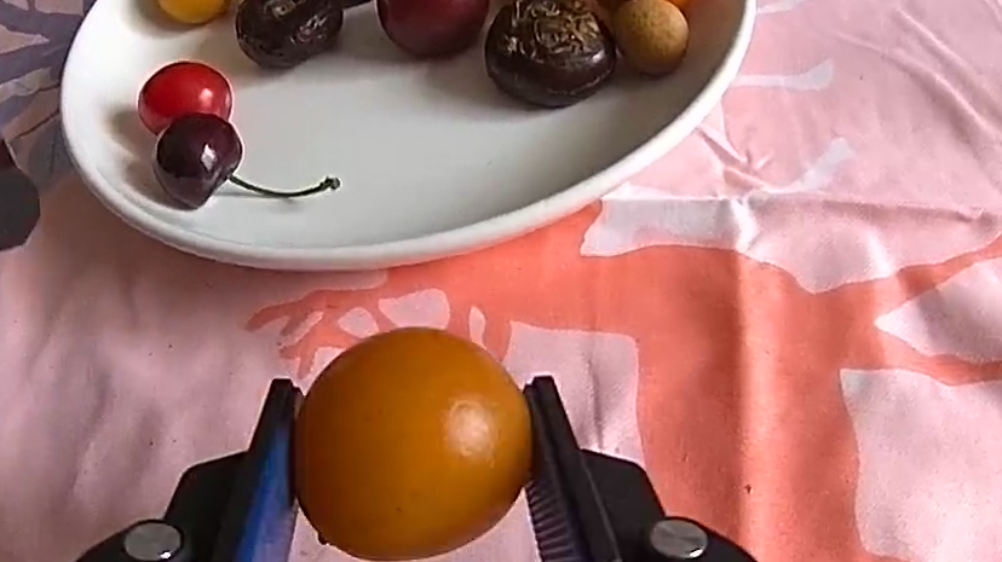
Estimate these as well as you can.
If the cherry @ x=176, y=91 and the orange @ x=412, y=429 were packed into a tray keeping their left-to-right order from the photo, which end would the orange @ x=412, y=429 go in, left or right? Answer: right
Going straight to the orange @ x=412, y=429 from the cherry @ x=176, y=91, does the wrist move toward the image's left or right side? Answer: right
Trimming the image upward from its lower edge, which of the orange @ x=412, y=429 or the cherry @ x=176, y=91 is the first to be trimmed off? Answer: the orange
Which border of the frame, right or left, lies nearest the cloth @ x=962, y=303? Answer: right
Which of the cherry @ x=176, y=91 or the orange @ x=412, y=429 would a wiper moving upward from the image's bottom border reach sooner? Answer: the orange
